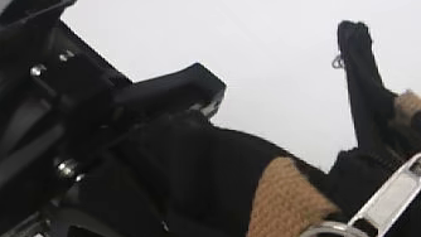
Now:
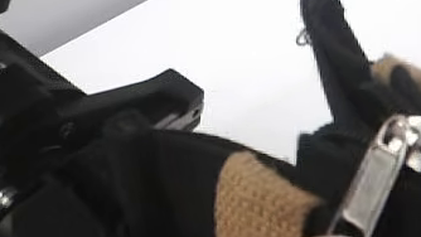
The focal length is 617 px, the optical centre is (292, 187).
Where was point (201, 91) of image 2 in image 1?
[224, 86]
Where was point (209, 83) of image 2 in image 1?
hidden
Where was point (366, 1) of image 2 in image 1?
[351, 1]
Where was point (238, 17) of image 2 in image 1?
[229, 0]
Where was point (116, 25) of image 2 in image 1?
out of view
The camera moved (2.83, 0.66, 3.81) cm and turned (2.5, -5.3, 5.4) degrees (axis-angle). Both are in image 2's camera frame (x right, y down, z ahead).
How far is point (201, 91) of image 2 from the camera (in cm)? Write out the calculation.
Same point in image 1: (224, 86)
Lens distortion: small
Corrected for the turn = (224, 86) rotated by (-2.5, 5.3, -5.4) degrees = (274, 118)
Disparity in x = 274 − 201 = 73 px
Pixels from centre = 274 − 292 = -18 px
Depth = (focal length × move right − pixels from centre × move ahead) / disparity = (617 × 2.83 − (-18) × 3.81) / 73 = (1746.11 − (-68.58)) / 73 = 1814.69 / 73 = 24.9 cm
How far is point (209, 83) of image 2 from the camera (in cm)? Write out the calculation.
Same point in image 1: hidden, so can't triangulate
Depth ≈ 51.3 cm
